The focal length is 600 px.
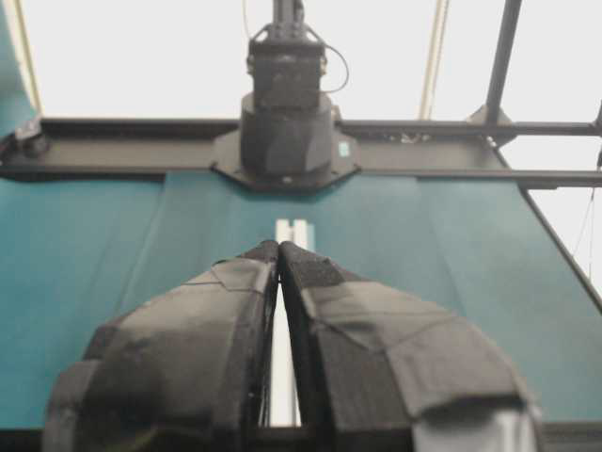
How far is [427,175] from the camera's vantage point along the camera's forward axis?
0.721 metres

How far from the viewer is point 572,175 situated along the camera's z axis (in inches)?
28.65

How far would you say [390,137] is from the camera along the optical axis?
2.743 ft

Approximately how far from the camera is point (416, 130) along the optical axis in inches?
32.73

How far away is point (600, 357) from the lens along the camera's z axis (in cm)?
46.2
